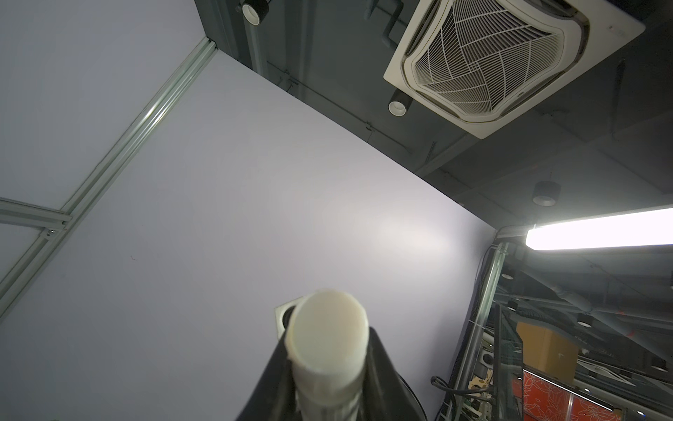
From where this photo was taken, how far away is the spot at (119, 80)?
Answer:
51.7 centimeters
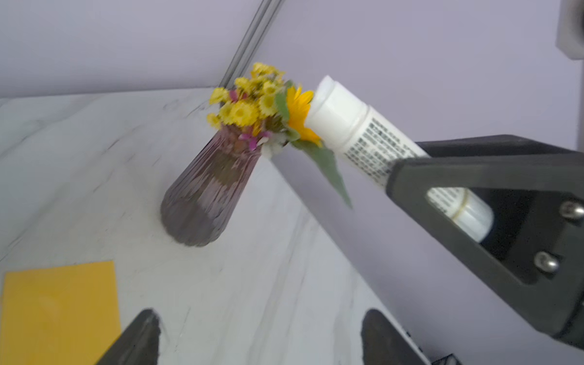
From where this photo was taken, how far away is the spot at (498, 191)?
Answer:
15.4 centimeters
